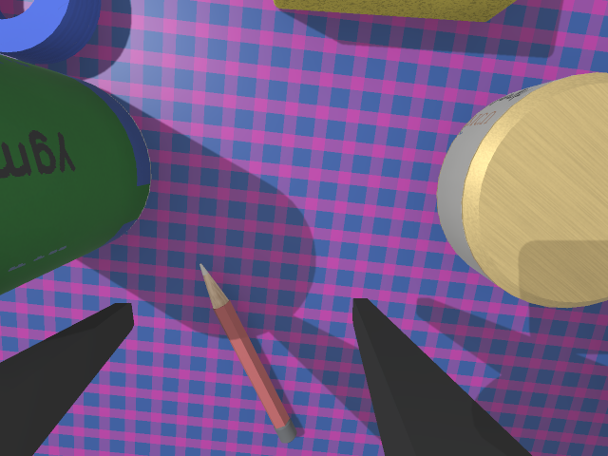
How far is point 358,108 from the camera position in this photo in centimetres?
15.6

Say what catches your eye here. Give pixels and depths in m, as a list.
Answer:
- pencil (250, 360): 0.171 m
- can (534, 192): 0.128 m

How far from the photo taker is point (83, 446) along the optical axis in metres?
0.192

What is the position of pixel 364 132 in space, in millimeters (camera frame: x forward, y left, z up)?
(158, -26, 41)

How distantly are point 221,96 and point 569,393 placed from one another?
0.219 meters

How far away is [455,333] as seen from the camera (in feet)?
0.582

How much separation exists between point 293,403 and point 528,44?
194 millimetres

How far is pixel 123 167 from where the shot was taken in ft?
0.439

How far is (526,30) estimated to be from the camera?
5.88 inches

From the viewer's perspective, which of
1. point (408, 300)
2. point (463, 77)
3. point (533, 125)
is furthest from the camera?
point (408, 300)

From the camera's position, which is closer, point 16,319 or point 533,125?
point 533,125

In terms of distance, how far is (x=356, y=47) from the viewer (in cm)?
15.1

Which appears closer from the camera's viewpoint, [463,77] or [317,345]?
[463,77]

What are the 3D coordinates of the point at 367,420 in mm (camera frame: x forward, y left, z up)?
(188, -32, -98)

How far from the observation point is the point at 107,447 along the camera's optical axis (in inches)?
7.56

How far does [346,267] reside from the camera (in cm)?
17.1

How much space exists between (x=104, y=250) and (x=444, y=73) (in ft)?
0.554
